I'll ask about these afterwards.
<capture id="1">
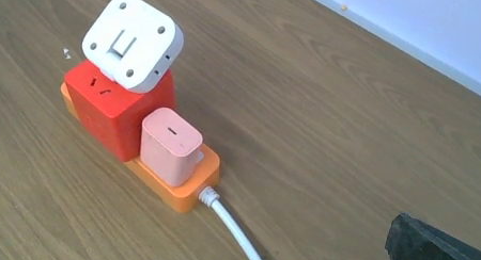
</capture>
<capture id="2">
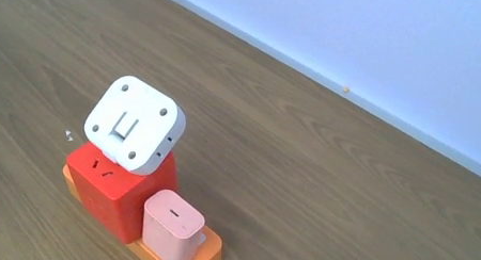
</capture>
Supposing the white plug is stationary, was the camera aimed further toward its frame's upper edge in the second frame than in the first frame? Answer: Yes.
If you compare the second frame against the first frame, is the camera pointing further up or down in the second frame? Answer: Up.
